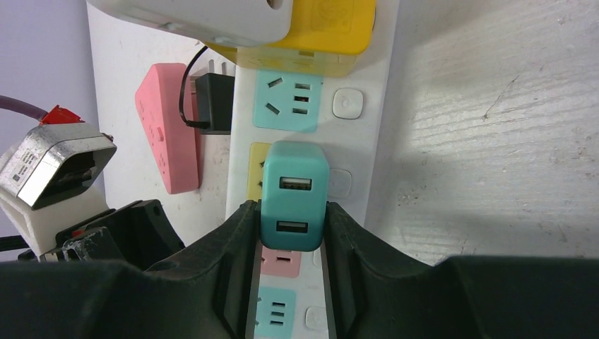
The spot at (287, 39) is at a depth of 9.7 cm.
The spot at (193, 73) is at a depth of 31.0 cm.
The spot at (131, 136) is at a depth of 50.3 cm.
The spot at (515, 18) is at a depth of 13.2 cm.
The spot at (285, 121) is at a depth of 15.4 cm.
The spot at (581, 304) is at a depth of 3.1 cm.
